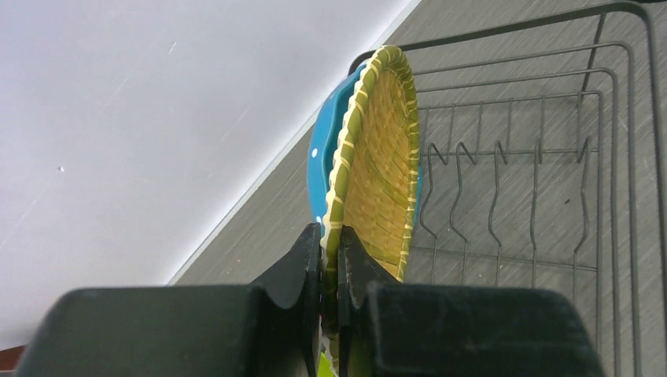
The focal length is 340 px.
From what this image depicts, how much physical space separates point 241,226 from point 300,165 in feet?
0.461

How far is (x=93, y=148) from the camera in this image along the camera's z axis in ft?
1.325

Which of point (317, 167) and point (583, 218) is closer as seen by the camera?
point (317, 167)

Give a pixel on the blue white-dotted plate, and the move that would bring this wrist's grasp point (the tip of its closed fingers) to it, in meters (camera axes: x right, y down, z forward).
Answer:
[322,150], offset (-0.005, -0.046, 0.093)

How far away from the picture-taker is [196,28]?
1.263 feet

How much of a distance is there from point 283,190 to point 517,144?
1.060 ft

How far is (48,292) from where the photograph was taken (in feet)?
1.609

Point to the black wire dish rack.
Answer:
(535,157)

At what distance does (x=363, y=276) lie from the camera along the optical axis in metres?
0.087

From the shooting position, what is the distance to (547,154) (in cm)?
35.0

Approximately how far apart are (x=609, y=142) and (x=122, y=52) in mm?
506

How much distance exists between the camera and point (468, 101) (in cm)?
41.2

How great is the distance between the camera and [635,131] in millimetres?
317

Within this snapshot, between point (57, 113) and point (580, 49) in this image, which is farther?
point (57, 113)

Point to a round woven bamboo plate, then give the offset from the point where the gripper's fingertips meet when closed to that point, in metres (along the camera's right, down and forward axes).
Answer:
[378,173], offset (0.032, -0.029, 0.067)

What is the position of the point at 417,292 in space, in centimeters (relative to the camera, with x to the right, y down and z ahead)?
(0.8, 1.0, 3.4)

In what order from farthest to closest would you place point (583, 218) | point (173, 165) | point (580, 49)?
point (173, 165), point (583, 218), point (580, 49)

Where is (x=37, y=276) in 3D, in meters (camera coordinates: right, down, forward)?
(-0.410, 0.121, 0.465)

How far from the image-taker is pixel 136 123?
16.26 inches

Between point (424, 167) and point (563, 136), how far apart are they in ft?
0.480
